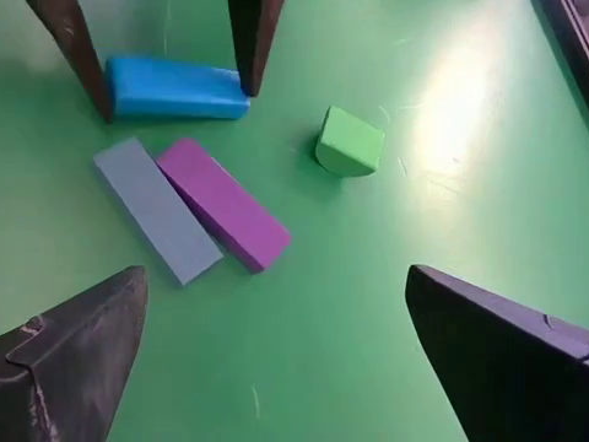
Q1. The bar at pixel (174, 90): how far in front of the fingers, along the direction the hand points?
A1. approx. 12.6 cm

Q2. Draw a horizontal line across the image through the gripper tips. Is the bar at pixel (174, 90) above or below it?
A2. above

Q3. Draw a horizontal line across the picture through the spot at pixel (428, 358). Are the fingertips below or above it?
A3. above

